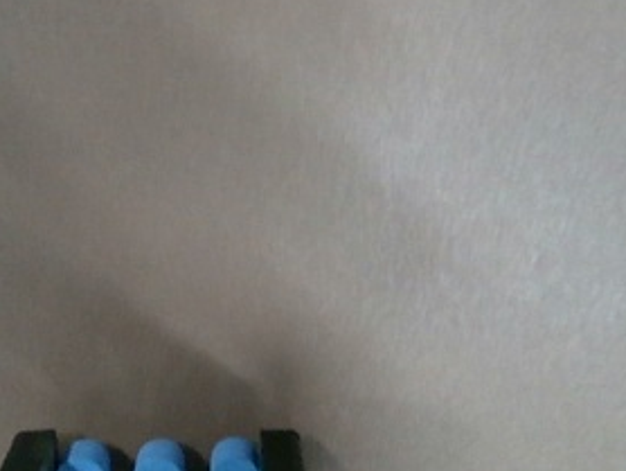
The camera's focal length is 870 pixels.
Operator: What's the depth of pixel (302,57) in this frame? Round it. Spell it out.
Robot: Fifteen centimetres
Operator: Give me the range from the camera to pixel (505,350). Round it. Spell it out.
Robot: Sixteen centimetres
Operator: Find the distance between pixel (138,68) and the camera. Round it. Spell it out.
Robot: Fifteen centimetres
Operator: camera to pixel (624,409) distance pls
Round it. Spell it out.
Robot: Seventeen centimetres
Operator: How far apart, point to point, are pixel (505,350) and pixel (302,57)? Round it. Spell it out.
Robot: Six centimetres
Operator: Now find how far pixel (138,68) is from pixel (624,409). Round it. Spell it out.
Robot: Eleven centimetres
